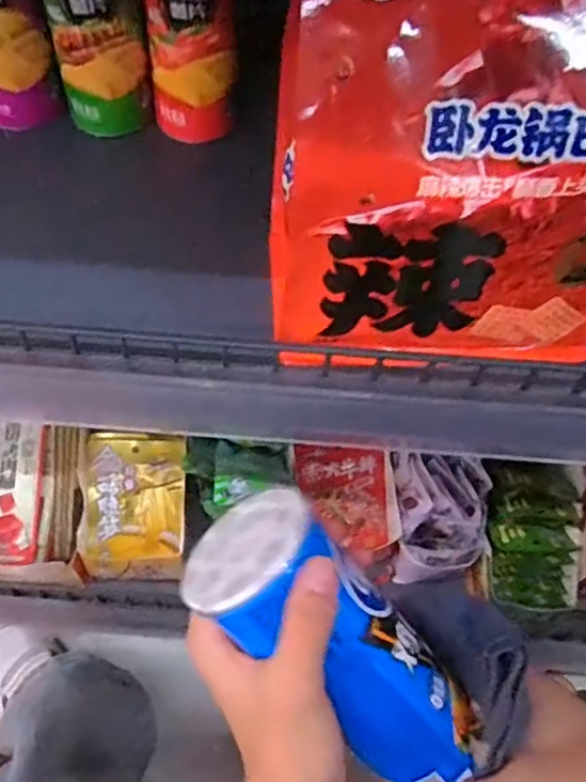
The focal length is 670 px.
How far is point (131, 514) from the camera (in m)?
0.662
